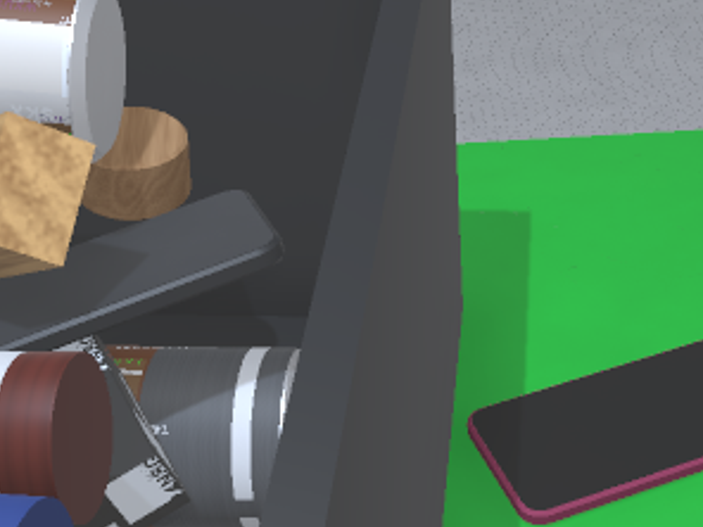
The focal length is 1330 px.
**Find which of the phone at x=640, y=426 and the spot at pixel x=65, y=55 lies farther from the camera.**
phone at x=640, y=426

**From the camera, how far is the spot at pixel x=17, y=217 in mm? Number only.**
441

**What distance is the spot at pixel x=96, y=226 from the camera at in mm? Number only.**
651

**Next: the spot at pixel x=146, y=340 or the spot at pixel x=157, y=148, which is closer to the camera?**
spot at pixel x=157, y=148

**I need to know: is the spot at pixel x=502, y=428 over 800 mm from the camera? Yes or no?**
no

